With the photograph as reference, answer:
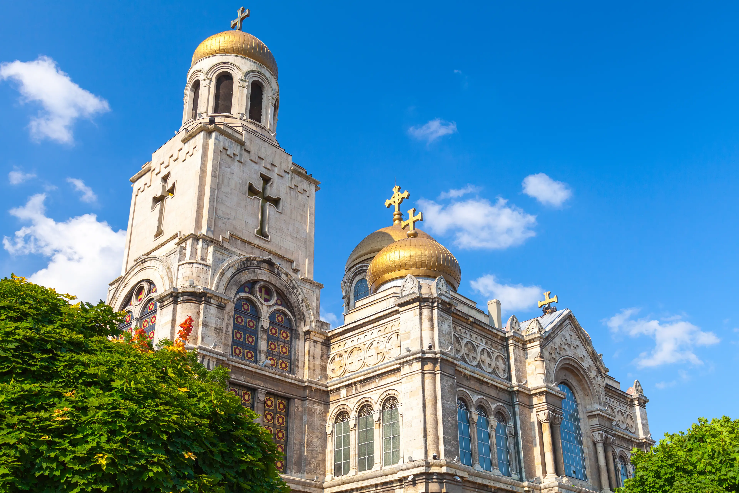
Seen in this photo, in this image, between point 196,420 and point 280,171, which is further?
point 280,171

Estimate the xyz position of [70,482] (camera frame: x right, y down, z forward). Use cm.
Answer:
(-554, 436, 1291)

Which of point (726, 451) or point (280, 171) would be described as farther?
point (280, 171)

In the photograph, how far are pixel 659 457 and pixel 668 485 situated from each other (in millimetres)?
927

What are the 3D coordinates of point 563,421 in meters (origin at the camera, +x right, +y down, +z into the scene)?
(8.22, 7.42, 29.55)

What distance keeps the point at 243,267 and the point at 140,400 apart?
12560 mm

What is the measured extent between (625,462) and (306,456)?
16.1 metres

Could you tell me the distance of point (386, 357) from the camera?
2609cm

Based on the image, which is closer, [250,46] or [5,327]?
[5,327]

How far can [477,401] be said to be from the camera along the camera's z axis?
84.9ft

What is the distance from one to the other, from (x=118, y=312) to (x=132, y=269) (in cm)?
754

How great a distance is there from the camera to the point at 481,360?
88.7 ft

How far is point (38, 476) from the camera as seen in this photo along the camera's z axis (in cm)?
1272

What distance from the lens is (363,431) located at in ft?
85.3

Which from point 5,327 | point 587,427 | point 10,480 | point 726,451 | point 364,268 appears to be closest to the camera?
point 10,480

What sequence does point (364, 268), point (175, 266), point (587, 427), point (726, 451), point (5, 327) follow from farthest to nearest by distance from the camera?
point (364, 268)
point (587, 427)
point (175, 266)
point (726, 451)
point (5, 327)

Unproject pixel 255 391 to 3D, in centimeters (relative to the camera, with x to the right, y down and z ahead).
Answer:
(-415, 528, 2538)

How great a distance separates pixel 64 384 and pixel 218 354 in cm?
984

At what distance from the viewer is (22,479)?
12.4 m

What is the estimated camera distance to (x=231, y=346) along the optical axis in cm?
2538

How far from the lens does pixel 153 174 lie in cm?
3084

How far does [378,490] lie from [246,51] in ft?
67.5

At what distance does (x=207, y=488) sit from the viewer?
14836mm
